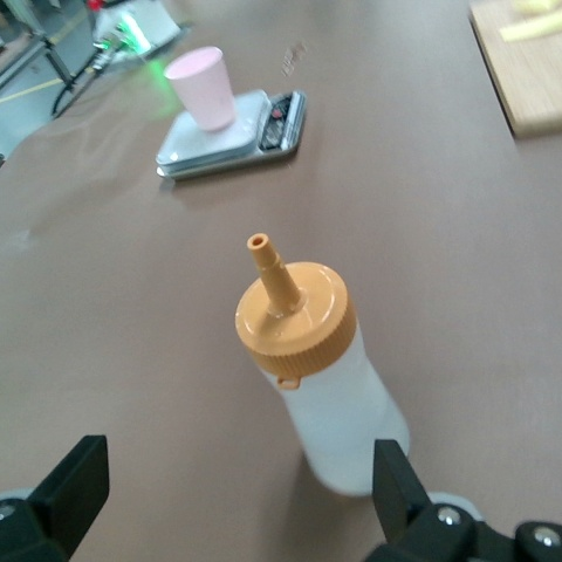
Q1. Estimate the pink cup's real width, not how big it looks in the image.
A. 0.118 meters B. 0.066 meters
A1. B. 0.066 meters

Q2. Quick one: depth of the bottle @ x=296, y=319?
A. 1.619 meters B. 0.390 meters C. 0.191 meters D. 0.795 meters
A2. C. 0.191 meters

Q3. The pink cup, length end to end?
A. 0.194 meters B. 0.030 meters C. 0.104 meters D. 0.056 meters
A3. C. 0.104 meters

